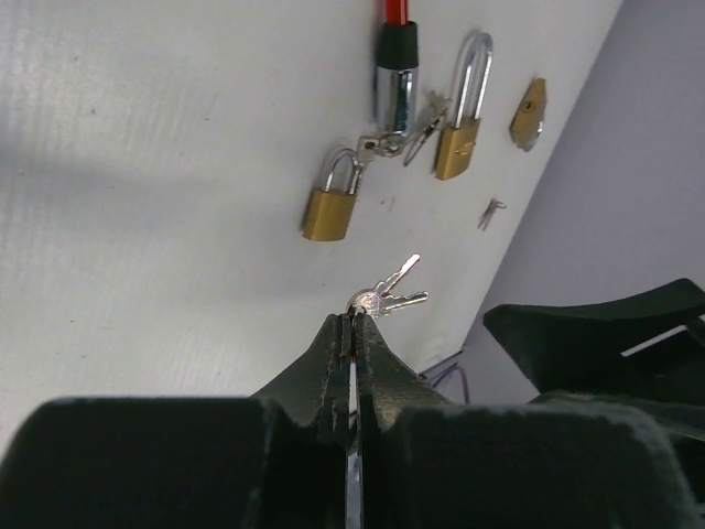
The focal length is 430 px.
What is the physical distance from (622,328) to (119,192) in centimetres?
24.9

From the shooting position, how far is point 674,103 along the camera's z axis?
67.7 cm

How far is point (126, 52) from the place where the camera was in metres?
0.148

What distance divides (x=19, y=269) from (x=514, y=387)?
0.825 metres

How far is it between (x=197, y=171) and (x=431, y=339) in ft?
1.615

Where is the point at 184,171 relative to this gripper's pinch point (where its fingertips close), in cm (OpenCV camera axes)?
(-7.3, -6.0, 3.7)

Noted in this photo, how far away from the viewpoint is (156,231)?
18.8 centimetres

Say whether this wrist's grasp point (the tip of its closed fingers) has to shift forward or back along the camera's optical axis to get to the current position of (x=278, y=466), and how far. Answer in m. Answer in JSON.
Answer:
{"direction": "back", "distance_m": 0.113}

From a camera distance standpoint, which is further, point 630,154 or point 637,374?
point 630,154

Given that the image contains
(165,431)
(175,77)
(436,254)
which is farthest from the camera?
(436,254)

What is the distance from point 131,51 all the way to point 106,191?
51mm

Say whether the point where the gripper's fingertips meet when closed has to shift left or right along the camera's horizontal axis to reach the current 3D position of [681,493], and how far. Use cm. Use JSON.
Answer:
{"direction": "right", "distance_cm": 2.3}

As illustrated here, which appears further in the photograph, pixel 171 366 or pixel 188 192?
pixel 171 366

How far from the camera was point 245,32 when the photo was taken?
0.593 feet

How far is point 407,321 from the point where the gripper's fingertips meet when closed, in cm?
36.3

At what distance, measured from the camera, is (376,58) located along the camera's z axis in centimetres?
25.6

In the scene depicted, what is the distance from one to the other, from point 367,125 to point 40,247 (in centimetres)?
19.4

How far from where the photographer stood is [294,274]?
0.285 meters

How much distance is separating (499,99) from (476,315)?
0.451m

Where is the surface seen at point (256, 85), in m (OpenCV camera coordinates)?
(-0.044, -0.084, 0.197)

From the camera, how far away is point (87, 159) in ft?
0.501

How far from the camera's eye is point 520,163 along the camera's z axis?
0.605 metres

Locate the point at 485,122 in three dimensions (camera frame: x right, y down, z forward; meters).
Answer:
(0.134, -0.148, 0.435)

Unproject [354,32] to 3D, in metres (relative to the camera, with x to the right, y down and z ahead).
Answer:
(0.001, -0.128, 0.232)

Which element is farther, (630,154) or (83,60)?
(630,154)

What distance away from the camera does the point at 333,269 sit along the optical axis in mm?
321

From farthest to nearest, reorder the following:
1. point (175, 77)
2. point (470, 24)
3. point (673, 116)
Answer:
point (673, 116) → point (470, 24) → point (175, 77)
